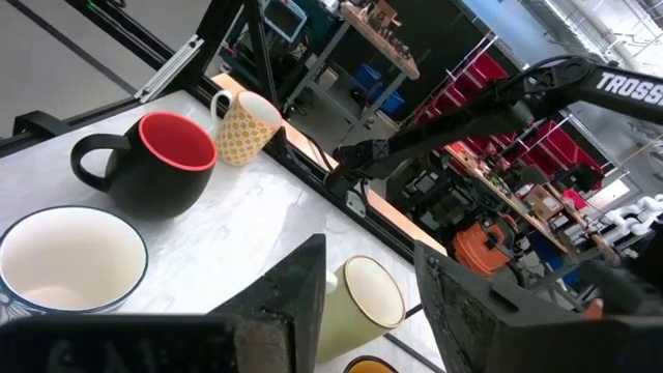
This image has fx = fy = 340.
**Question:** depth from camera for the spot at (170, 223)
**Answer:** 417 millimetres.

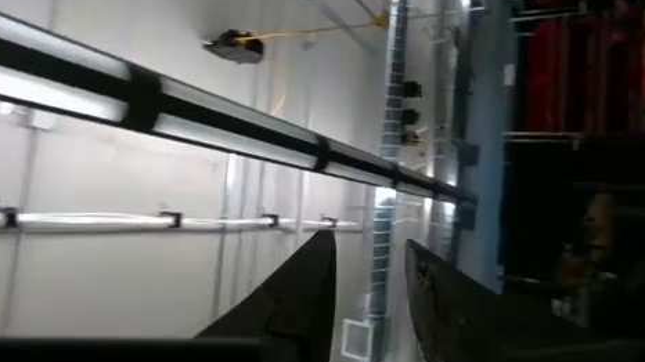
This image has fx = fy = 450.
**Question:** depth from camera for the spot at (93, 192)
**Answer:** 2038 millimetres.

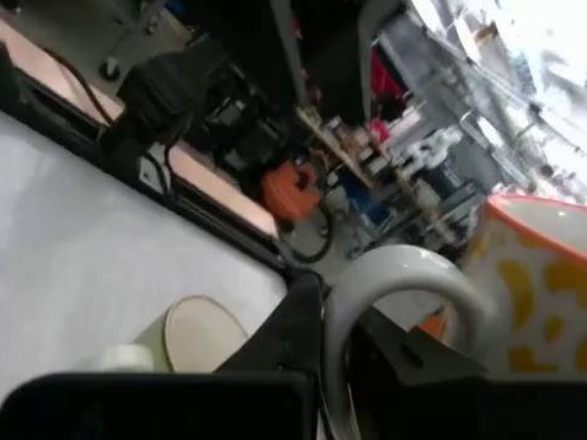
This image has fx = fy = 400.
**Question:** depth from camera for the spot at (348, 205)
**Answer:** 4000 millimetres.

